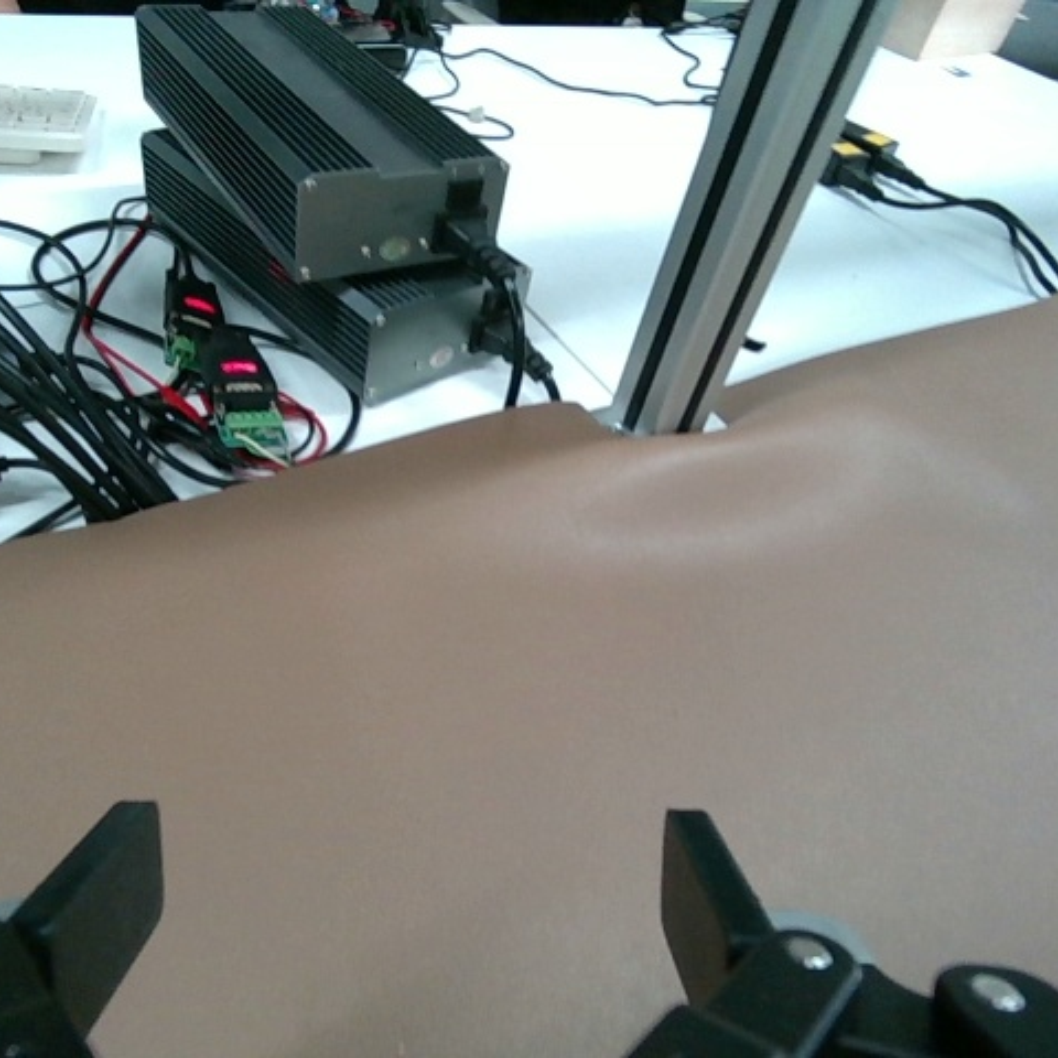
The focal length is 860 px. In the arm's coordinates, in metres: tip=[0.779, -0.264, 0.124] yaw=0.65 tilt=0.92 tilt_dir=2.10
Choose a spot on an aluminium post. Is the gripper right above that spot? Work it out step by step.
Aluminium post: pixel (724, 223)
Spot straight below the gripper: (370, 1055)
Error right in the picture ≈ 0.125 m
Error up in the picture ≈ 0.295 m
Picture right, in the arm's axes = (cos(yaw), sin(yaw)) = (cos(0.65), sin(0.65)) = (0.796, 0.605)
Picture up, in the arm's axes = (-sin(yaw), cos(yaw)) = (-0.605, 0.796)
Move = error right × picture right + error up × picture up = 0.125 × (0.796, 0.605) + 0.295 × (-0.605, 0.796) = (-0.079, 0.310) m
Goal = tip + move = (0.779, -0.264) + (-0.079, 0.310) = (0.700, 0.046) m
Distance to move = √((-0.079)² + 0.310²) = 0.320 m
Lined up (within 0.02 m)? 0.320 ≥ 0.02, so no
